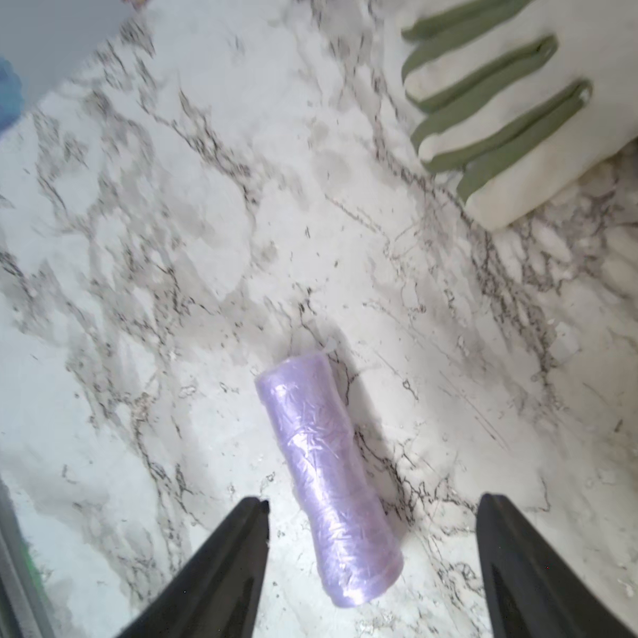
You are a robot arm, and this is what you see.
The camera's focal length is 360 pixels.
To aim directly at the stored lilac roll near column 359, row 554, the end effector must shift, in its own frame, down.
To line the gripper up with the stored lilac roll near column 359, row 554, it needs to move 3 mm left.
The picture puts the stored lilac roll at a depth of 149 mm.
